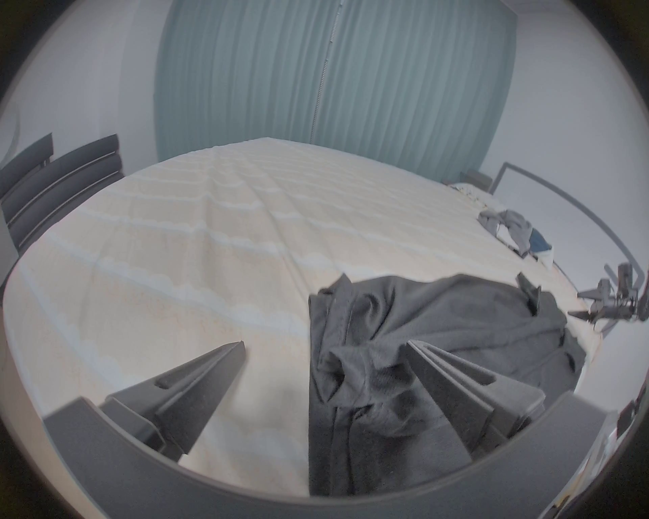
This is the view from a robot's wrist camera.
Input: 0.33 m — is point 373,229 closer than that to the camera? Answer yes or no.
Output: Yes
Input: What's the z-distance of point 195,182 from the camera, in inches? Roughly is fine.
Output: 11 in
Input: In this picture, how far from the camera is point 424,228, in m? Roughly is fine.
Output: 0.32 m
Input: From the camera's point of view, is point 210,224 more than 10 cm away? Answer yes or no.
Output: Yes
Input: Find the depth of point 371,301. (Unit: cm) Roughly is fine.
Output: 14 cm
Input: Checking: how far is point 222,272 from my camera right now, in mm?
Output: 139 mm
